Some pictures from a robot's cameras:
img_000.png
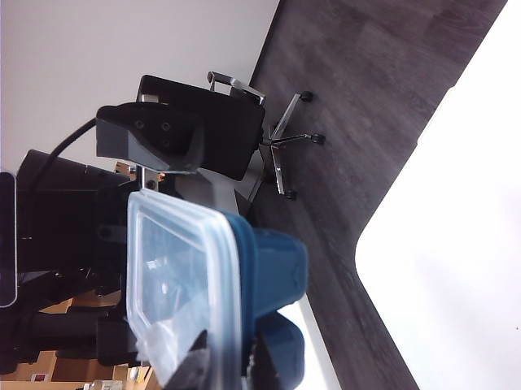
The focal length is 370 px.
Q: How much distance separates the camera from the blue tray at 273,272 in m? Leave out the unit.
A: 0.12
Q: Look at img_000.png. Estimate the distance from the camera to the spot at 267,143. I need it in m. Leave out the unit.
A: 2.29
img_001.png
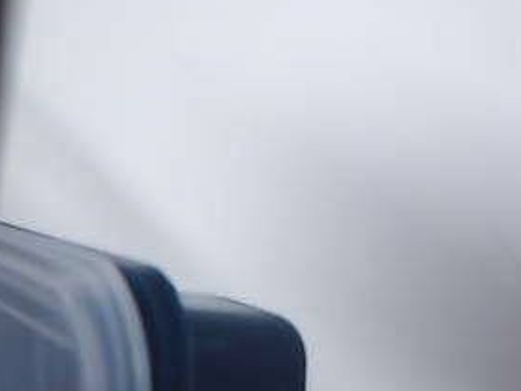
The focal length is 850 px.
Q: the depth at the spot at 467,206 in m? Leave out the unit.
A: 0.22
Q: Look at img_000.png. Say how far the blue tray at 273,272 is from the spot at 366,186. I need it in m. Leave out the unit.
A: 1.59
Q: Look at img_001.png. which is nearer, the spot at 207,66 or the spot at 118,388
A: spot at 118,388
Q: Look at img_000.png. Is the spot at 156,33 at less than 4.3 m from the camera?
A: yes
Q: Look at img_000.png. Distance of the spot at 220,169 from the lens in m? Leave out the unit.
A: 2.10
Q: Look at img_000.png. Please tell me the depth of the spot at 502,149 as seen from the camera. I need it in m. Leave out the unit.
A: 0.37
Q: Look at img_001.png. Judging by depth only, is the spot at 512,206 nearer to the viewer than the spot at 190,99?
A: yes
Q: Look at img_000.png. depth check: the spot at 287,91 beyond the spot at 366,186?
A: yes
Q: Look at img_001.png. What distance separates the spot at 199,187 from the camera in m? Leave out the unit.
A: 0.32
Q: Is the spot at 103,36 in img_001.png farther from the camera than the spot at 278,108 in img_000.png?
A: no
